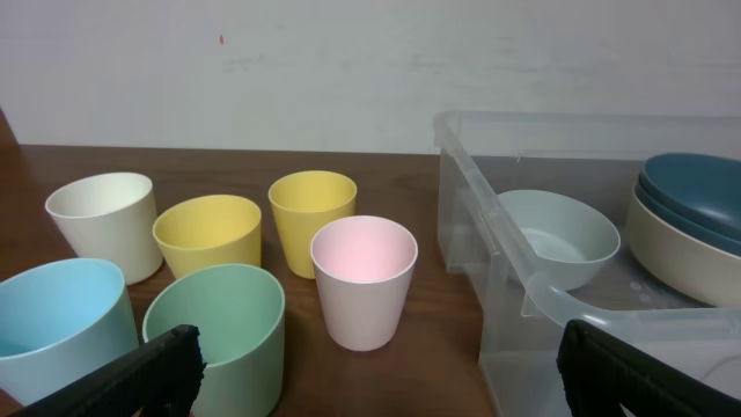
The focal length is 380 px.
(1) hey, in this photo is the dark blue bowl at (690, 181) on the left or right side of the mint cup at (227, 300)?
Solution: Right.
(2) Would 100 mm of travel straight ahead put the fingertips further forward than the dark blue bowl at (690, 181)? Answer yes or no.
Solution: No.
(3) Which way should the gripper move sideways to line up with the beige bowl at (696, 268), left or right?
Solution: Right.
(4) To drag the dark blue bowl at (690, 181) across to the mint cup at (227, 300), does it go up or down in the image?
Solution: Down.
